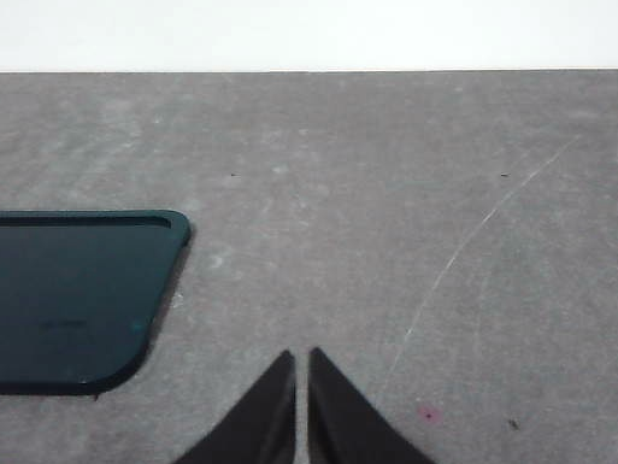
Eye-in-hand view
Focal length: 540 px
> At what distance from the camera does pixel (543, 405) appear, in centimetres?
25.5 centimetres
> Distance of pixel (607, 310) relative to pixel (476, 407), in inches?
4.4 inches
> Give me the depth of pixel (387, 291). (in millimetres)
326 millimetres
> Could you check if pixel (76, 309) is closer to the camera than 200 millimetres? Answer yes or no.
no
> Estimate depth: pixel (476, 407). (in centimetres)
25.4 centimetres
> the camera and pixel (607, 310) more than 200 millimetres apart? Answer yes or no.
yes
